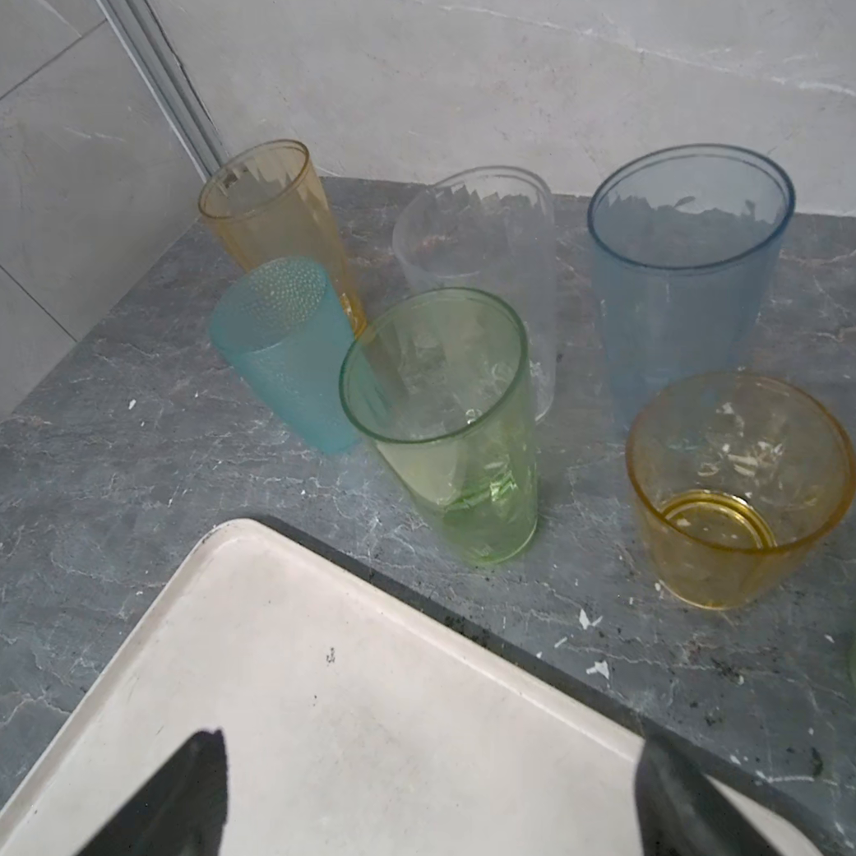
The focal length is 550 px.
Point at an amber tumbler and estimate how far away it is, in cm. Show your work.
Pixel: (279, 208)
Opposite edges: (240, 264), (336, 229)
Span in pixels = sqrt((336 - 240)^2 + (264 - 229)^2) = 102 px
Actual span: about 7.1 cm
Distance = focal length * actual span / span in pixels = 550 * 7.1 / 102 = 38.3 cm
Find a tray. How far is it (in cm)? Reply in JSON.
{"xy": [433, 787], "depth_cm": 27.1}
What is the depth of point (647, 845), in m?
0.081
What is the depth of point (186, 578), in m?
0.376
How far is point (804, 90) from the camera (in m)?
0.374
